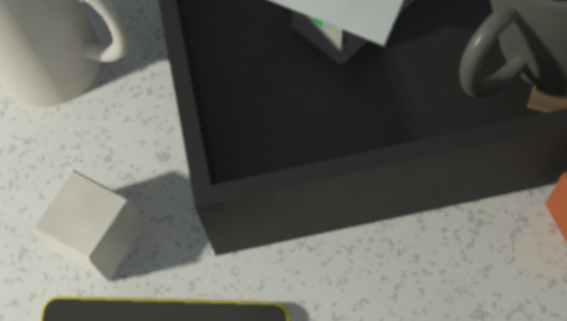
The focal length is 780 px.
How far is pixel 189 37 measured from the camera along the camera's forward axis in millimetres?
519

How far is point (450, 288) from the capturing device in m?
0.44

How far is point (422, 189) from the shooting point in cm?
42.8

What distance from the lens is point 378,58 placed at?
1.649ft

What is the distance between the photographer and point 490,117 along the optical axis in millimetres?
480

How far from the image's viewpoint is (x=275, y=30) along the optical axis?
517mm

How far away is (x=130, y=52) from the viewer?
1.707 ft

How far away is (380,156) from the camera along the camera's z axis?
0.39 metres

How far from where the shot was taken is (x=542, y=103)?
472 millimetres
